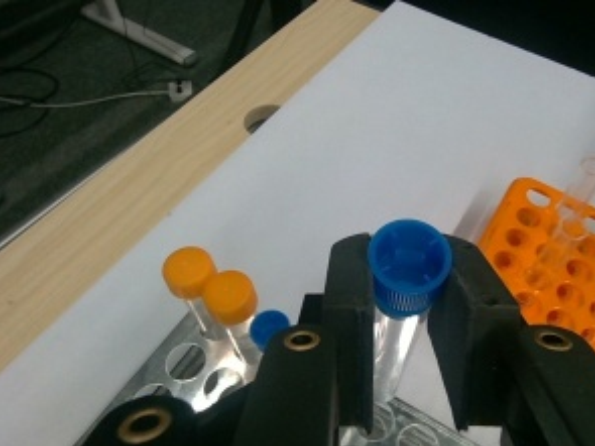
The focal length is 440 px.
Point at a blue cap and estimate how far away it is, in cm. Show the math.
Pixel: (410, 257)
Edge pixels: (409, 220), (409, 313)
Apparent size = 313 - 220 = 93 px
Physical size: about 2.0 cm
Distance from the camera = focal length * physical size / apparent size = 440 * 2.0 / 93 = 9.5 cm
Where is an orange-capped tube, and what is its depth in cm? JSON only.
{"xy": [228, 295], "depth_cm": 17.6}
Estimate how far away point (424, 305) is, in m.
0.094
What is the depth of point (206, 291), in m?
0.178
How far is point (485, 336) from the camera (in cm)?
7.6
